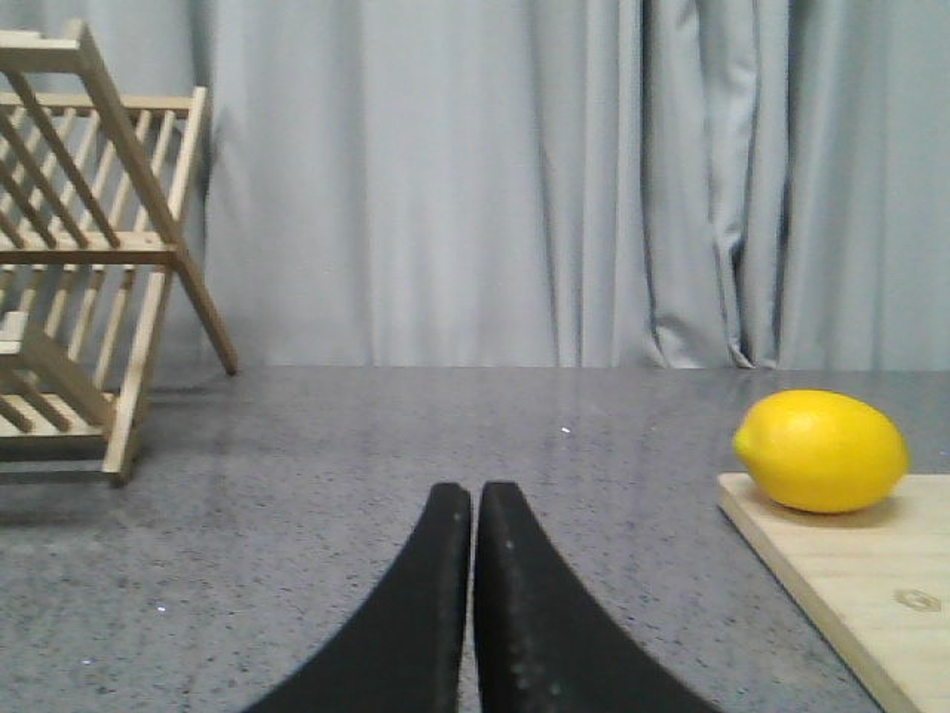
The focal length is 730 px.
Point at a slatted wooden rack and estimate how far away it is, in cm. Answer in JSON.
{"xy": [61, 155], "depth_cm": 46.9}
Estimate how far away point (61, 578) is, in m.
0.368
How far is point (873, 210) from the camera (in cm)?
78.9
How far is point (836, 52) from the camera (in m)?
0.722
